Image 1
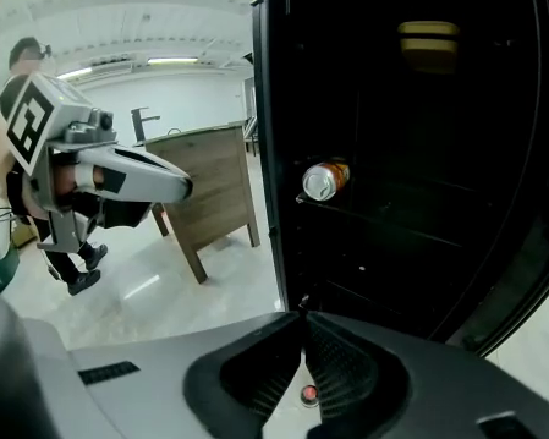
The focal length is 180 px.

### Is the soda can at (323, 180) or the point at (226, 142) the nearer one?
the soda can at (323, 180)

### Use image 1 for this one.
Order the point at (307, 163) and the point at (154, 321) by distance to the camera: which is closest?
the point at (307, 163)

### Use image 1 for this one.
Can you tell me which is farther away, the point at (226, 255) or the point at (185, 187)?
the point at (226, 255)

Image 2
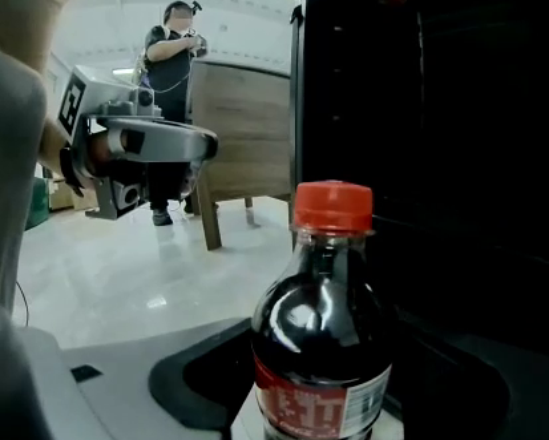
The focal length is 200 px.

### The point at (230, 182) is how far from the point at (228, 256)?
29.2 centimetres

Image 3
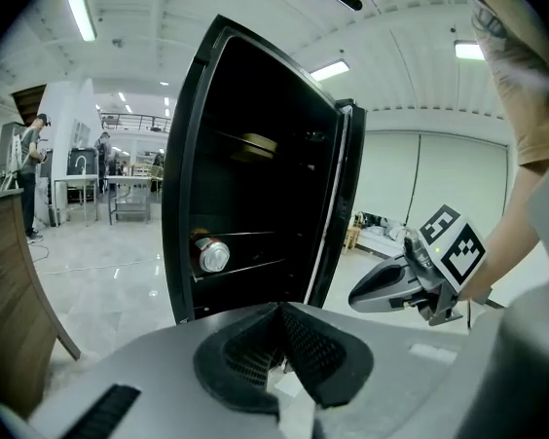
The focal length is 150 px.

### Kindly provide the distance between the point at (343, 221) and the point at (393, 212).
296.1 centimetres

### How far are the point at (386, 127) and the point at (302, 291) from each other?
353.8 centimetres

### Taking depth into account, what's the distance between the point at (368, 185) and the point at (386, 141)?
104.1 centimetres

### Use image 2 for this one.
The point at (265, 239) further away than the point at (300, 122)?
yes

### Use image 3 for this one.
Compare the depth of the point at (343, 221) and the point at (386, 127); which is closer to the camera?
the point at (343, 221)

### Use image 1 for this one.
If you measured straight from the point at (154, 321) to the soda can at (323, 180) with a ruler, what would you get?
102.9 centimetres

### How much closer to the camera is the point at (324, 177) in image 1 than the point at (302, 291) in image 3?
16.0 centimetres

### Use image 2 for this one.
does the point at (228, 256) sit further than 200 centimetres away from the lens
no

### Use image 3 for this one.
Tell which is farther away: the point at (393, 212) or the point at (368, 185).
the point at (368, 185)

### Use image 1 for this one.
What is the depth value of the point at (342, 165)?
32.2 centimetres

